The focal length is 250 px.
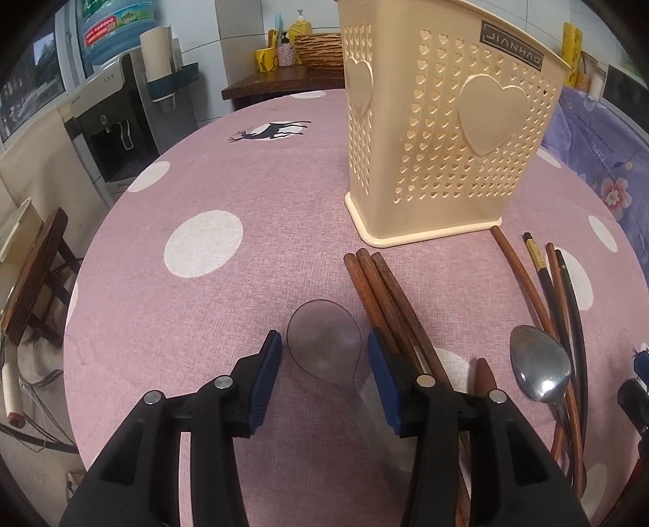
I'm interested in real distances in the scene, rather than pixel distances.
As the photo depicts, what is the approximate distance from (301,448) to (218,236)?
153 mm

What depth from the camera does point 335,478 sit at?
0.281ft

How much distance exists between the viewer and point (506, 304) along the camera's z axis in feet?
0.437

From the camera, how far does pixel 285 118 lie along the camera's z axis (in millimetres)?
320

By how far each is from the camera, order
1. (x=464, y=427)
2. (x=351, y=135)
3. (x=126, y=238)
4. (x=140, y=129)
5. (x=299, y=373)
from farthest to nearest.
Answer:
(x=140, y=129) > (x=126, y=238) > (x=351, y=135) > (x=299, y=373) > (x=464, y=427)

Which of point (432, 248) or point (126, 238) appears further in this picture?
point (126, 238)

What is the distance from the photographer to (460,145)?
0.106 m

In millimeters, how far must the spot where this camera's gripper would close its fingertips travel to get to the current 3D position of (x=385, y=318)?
34

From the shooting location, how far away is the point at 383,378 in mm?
88

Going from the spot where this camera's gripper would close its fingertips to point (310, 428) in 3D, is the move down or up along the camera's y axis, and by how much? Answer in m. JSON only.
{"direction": "down", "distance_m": 0.039}

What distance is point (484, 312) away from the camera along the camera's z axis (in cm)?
13.1

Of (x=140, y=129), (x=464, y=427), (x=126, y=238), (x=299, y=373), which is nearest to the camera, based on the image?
(x=464, y=427)

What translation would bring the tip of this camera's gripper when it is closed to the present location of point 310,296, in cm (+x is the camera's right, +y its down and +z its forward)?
(-0.8, -2.1, 1.4)

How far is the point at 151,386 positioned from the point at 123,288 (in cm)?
9.1

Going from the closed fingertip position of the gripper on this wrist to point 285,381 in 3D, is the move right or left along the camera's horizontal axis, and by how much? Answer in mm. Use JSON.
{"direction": "left", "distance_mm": 20}

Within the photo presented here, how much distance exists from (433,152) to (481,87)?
0.046m

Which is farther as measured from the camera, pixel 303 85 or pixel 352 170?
pixel 303 85

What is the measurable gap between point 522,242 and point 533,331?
0.091 m

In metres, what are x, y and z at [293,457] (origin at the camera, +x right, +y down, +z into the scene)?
(-0.015, 0.087, 0.093)

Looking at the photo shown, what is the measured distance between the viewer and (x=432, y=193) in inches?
5.38

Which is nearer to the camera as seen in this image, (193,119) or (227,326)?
(227,326)

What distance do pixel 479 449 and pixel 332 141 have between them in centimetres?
29.5

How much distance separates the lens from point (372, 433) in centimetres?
9.8

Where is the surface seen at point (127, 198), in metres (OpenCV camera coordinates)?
(-0.250, -0.093, 0.230)

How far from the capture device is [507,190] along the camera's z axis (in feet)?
0.466

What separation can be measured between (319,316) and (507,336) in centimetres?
11.8

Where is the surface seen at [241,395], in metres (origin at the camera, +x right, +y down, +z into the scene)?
(-0.027, 0.040, 0.070)
